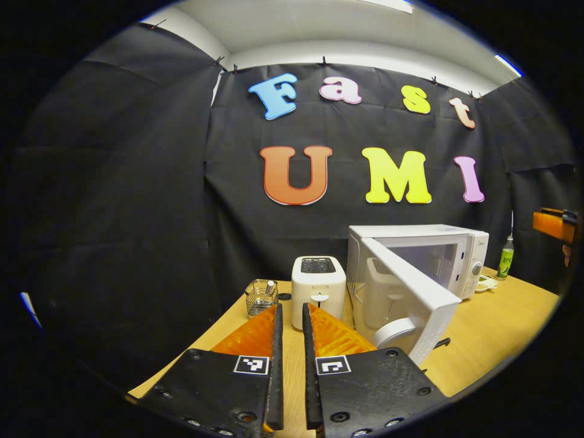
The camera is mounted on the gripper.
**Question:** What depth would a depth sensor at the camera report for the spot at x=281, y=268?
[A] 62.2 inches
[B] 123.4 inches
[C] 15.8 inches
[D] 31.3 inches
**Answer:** D

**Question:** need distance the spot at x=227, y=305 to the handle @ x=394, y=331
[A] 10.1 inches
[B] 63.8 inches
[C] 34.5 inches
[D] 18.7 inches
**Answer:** C

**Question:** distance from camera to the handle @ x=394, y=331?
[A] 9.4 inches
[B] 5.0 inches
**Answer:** B

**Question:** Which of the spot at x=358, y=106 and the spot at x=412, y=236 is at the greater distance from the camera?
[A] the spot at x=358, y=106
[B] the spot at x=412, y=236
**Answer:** A

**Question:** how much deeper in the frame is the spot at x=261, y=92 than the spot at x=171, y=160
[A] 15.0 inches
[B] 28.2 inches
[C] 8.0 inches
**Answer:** C

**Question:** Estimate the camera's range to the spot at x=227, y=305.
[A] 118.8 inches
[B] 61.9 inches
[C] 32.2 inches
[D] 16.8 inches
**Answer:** C

